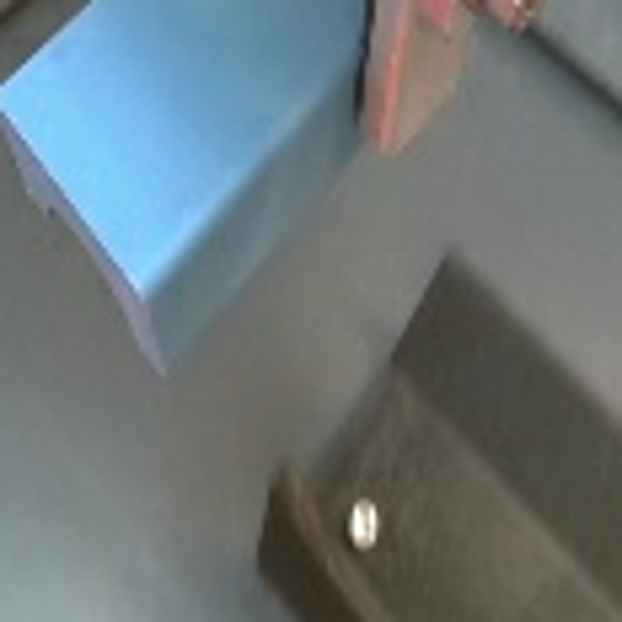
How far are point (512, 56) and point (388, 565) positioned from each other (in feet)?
0.640

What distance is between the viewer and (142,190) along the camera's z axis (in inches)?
5.15

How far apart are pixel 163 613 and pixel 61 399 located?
0.231 ft

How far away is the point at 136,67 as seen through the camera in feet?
0.452

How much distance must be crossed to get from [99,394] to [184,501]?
0.147 ft

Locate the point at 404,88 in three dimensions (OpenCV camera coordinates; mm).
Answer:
(15, -27, 136)

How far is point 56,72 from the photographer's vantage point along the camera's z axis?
0.448 feet

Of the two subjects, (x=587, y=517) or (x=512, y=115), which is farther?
(x=512, y=115)

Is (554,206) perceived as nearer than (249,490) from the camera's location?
No

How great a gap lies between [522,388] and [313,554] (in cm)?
10.3

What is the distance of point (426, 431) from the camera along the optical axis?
0.322 metres

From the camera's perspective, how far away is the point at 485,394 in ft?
1.036

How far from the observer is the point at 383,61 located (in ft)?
0.434

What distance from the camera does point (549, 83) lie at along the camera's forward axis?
1.296 ft

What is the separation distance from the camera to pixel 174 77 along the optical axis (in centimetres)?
13.7

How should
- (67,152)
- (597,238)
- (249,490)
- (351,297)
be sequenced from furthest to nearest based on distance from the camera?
1. (597,238)
2. (351,297)
3. (249,490)
4. (67,152)

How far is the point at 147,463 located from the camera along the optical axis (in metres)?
0.311

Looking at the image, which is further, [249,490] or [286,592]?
[249,490]

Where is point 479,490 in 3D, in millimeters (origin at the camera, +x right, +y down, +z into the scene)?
(61, 48, 317)

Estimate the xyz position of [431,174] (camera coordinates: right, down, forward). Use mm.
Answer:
(53, -45, 370)

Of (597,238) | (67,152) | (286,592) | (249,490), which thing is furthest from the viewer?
(597,238)

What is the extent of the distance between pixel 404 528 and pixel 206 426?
3.03 inches

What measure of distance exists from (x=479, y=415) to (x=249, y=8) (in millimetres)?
201
